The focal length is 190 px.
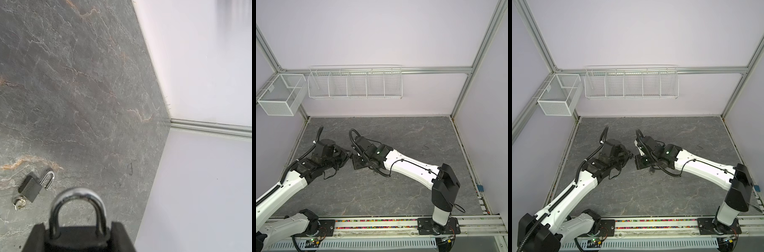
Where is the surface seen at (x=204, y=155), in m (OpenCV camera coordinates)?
(0.287, 0.105, 0.850)

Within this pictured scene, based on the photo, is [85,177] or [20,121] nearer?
[20,121]

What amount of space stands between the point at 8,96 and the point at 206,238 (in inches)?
29.19

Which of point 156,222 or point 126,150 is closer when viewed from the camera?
point 126,150

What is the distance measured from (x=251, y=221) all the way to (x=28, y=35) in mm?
805

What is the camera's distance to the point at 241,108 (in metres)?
0.78

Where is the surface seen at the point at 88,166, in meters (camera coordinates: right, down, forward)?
(-0.083, 0.083, 0.411)

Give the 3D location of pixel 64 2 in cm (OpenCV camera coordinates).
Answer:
(-10.0, -18.9, 29.9)

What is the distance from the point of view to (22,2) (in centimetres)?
23.3

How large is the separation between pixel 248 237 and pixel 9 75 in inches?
31.47

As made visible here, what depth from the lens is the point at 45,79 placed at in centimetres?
28.2

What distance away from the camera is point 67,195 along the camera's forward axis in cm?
8.3

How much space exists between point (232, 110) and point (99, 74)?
1.874 ft

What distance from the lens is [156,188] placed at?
0.81 m

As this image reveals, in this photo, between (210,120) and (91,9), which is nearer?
(91,9)

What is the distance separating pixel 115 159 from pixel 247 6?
0.43 metres

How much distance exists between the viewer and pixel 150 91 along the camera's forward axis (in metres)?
0.66

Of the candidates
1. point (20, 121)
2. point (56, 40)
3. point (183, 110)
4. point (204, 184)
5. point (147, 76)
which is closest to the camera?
point (20, 121)

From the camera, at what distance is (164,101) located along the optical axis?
0.80 meters

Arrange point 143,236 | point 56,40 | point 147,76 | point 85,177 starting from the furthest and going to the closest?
point 143,236 → point 147,76 → point 85,177 → point 56,40

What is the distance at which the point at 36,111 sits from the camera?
0.893 feet

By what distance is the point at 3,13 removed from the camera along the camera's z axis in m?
0.21

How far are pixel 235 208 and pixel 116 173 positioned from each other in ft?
1.48
